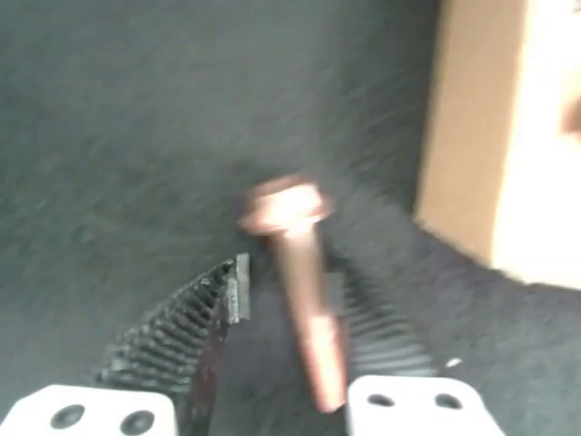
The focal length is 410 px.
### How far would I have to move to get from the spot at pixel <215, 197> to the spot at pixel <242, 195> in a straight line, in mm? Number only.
7

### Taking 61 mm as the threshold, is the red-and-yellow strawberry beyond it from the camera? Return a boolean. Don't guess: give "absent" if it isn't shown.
absent

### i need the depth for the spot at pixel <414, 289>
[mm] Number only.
114

